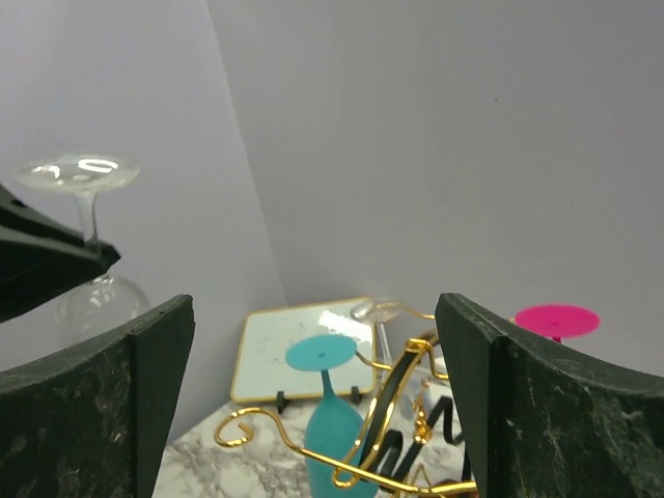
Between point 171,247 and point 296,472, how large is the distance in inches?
18.56

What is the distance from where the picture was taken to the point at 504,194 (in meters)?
0.633

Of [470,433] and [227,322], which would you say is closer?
[470,433]

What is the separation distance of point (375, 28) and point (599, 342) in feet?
2.005

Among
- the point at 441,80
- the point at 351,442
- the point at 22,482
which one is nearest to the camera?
the point at 22,482

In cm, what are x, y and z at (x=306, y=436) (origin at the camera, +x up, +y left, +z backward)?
(-20.3, 3.0, -44.5)

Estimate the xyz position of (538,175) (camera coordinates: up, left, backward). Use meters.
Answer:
(0.110, -0.300, -0.594)

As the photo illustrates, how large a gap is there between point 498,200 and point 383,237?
0.769 feet

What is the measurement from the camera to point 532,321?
41.1cm

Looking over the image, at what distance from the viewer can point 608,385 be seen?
6.4 centimetres

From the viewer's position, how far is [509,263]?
664 millimetres

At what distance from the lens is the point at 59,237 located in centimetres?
28.0

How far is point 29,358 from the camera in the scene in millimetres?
621

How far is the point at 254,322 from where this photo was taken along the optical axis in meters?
0.927

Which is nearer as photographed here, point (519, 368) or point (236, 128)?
point (519, 368)

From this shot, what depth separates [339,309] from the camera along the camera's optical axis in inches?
34.98

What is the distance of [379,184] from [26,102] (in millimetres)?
585
